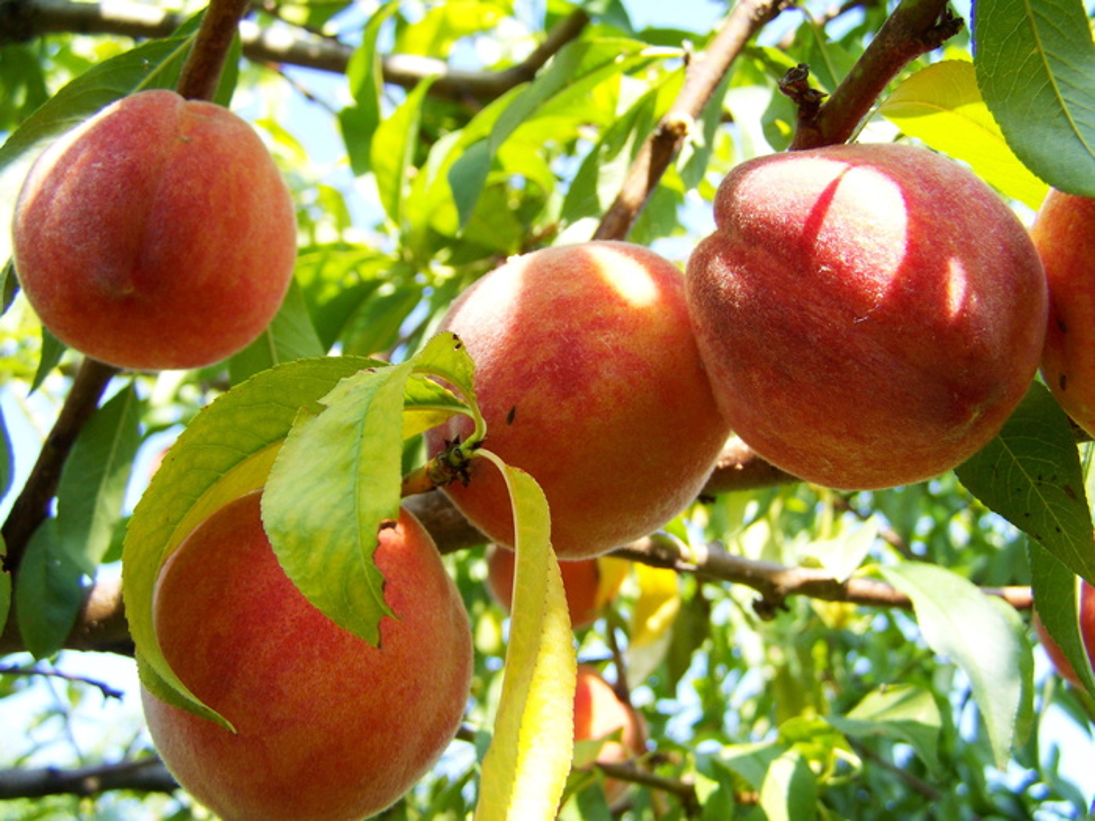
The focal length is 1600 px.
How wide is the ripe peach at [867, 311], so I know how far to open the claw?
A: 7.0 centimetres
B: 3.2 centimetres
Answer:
A
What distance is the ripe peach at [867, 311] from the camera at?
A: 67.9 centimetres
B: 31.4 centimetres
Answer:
B
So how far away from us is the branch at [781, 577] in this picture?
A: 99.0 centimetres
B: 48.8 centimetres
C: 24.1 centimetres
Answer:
B
